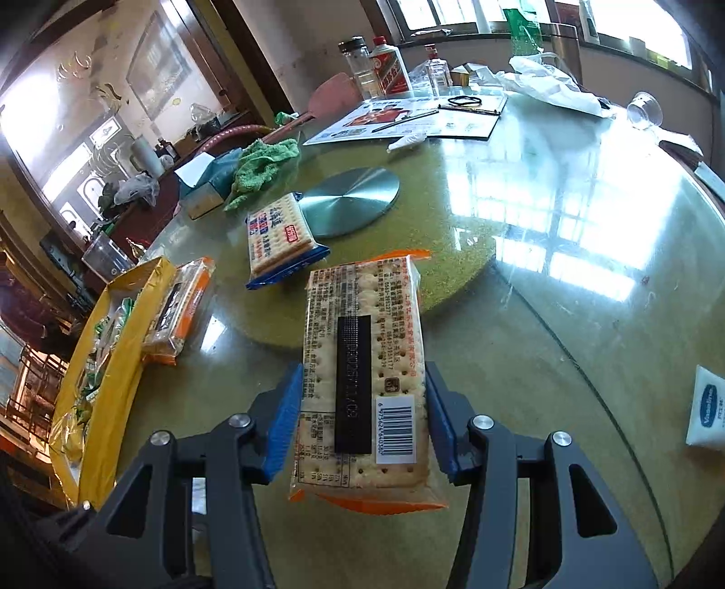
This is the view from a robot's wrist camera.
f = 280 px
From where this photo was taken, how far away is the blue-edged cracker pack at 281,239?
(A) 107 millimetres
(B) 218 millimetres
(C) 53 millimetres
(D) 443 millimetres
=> (B) 218 millimetres
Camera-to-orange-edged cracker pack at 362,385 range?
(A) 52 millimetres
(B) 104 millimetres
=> (B) 104 millimetres
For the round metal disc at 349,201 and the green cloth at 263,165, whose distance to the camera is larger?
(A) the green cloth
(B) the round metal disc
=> (A) the green cloth
